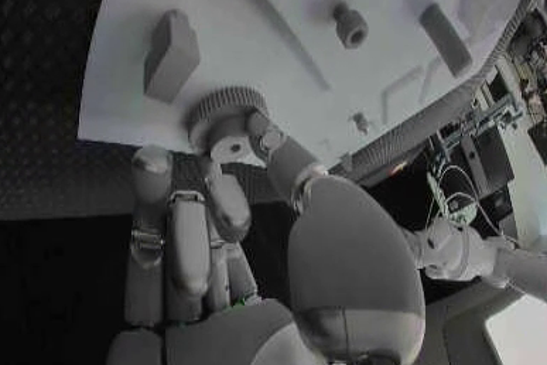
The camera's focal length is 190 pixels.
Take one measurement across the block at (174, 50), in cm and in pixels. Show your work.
Physical span ≈ 3.1 cm
Opposite edges: (161, 102), (184, 13)
Span in the image = √((184 − 161)² + (102 − 13)²) = 92 px
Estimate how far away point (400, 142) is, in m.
0.45
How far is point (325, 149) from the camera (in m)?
0.27
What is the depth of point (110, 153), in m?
0.12
